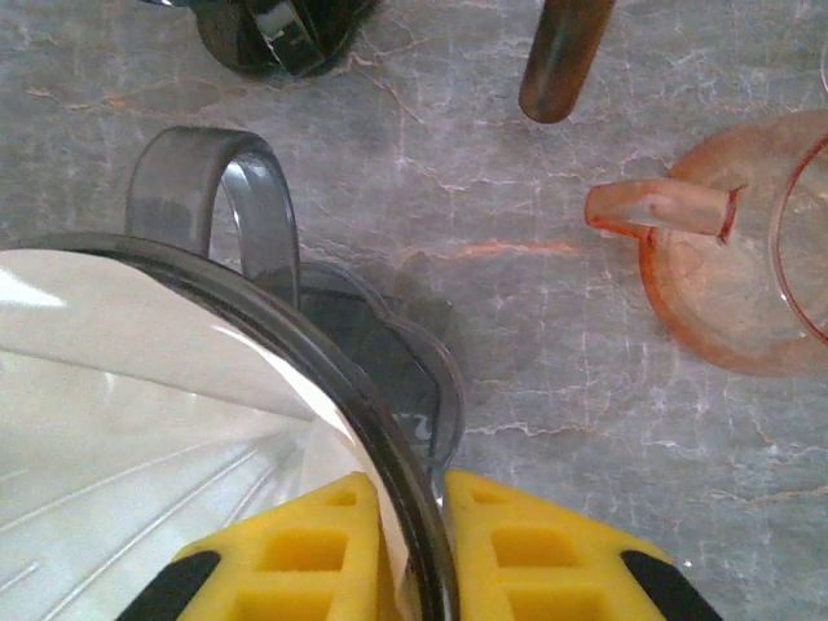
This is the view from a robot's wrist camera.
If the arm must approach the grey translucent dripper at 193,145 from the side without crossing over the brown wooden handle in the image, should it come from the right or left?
left
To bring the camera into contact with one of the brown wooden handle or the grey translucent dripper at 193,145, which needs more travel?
the brown wooden handle
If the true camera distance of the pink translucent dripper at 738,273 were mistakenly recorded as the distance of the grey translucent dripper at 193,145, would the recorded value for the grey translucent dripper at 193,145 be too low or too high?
too high
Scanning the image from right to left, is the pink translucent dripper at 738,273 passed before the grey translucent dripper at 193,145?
yes
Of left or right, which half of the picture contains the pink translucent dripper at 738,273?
right
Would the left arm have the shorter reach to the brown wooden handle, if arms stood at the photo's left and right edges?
no
